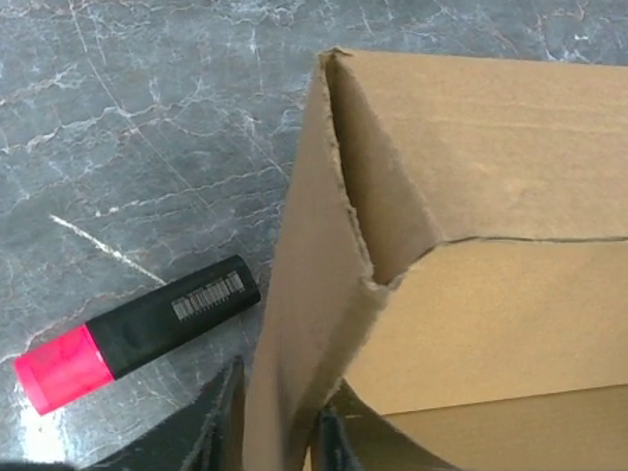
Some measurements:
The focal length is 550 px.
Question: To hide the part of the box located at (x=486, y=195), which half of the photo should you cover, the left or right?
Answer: Right

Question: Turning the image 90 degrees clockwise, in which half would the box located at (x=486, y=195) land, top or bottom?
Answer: Bottom

